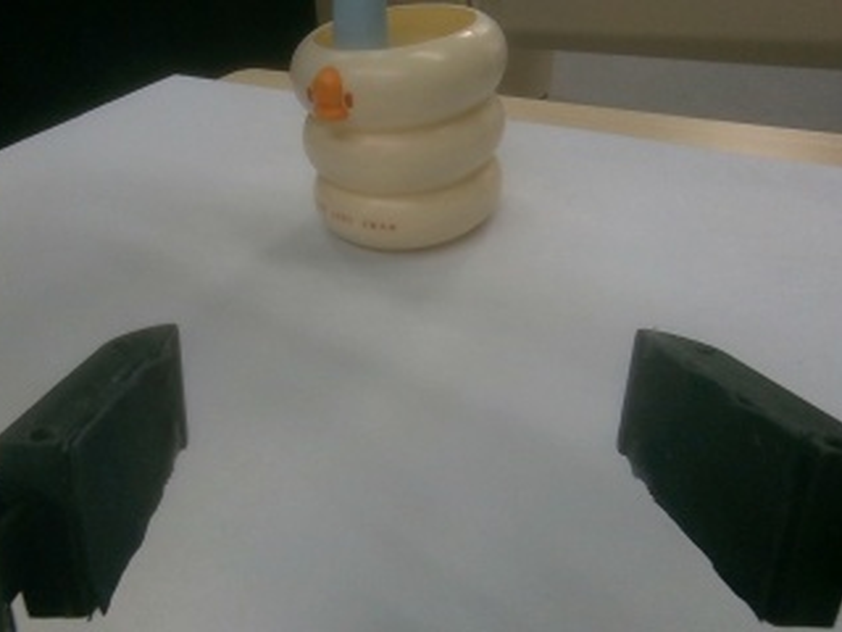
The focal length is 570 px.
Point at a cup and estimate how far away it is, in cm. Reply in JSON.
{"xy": [401, 125], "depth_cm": 25.5}
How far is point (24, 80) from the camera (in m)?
0.639
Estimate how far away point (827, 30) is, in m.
1.239
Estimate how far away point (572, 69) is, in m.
2.127
